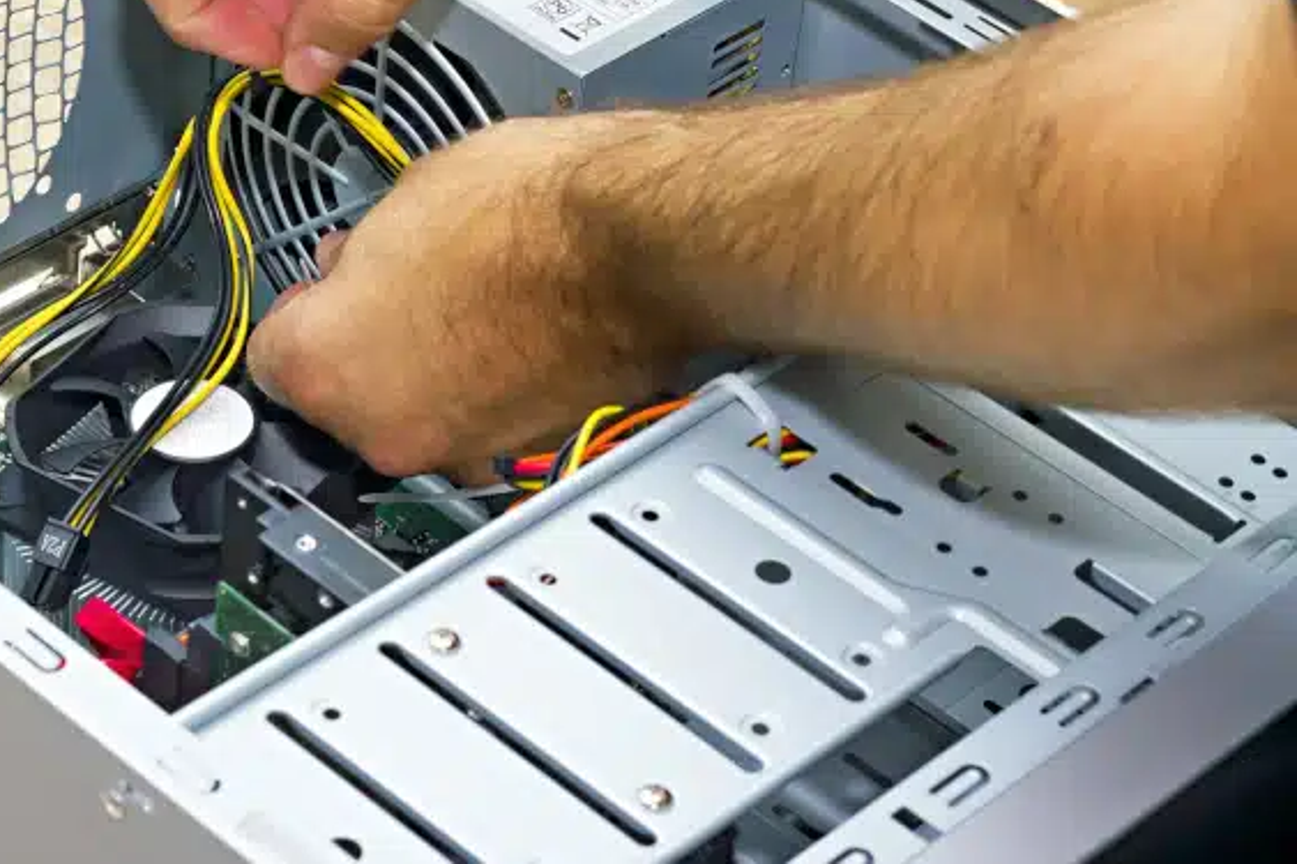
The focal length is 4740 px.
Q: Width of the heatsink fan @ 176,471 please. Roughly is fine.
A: approximately 10 centimetres
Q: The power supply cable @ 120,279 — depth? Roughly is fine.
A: approximately 131 centimetres
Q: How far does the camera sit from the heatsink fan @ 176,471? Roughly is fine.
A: approximately 123 centimetres
